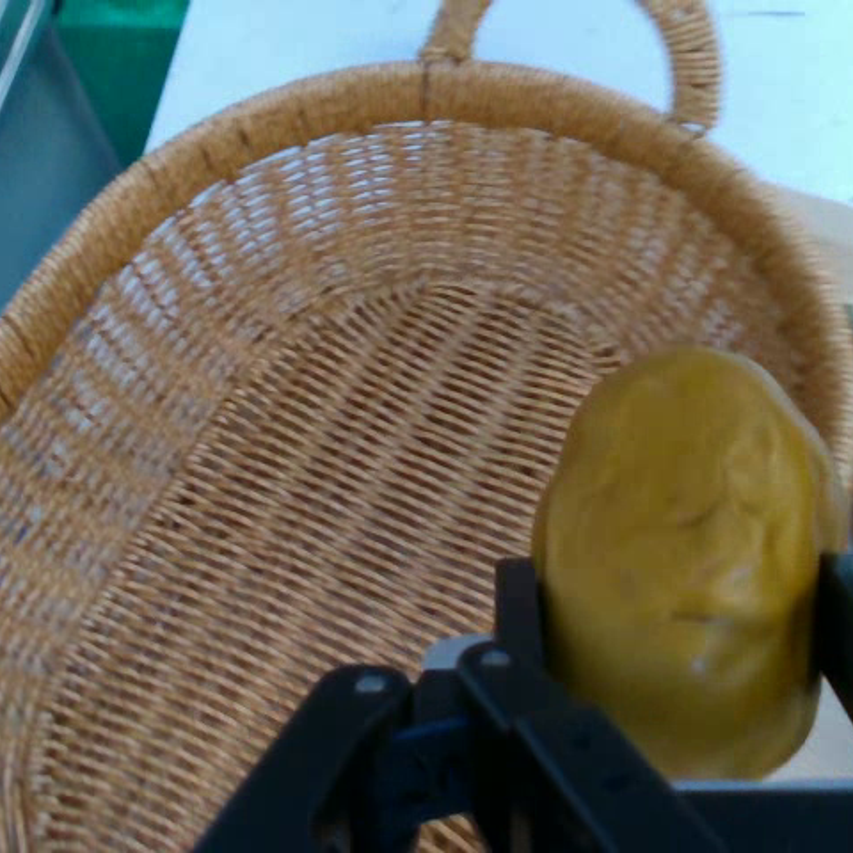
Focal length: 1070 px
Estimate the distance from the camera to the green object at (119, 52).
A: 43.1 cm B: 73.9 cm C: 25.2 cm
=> B: 73.9 cm
